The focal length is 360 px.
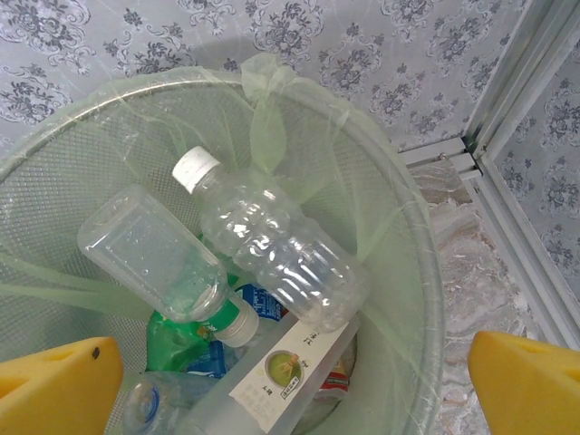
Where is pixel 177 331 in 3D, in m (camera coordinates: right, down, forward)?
(-0.100, 0.100, 0.310)

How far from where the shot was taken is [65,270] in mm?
256

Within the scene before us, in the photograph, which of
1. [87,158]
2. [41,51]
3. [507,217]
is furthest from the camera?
[507,217]

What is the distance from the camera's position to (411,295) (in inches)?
6.29

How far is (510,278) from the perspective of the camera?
0.41 meters

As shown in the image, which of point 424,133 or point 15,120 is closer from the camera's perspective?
point 15,120

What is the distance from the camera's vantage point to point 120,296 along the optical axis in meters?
0.32

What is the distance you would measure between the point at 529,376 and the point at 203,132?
8.95 inches

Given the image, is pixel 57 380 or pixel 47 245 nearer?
pixel 57 380

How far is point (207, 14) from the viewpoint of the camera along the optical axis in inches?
10.84

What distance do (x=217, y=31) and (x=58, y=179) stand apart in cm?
16.9

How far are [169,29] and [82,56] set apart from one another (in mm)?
73

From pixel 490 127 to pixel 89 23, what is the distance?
469 millimetres

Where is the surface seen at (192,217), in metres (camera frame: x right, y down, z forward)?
(-0.094, -0.001, 0.338)

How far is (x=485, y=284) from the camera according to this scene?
41.6 cm

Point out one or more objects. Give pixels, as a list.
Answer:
- clear white-capped bottle [272, 258]

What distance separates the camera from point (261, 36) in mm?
304

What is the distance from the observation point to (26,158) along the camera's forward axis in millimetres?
211
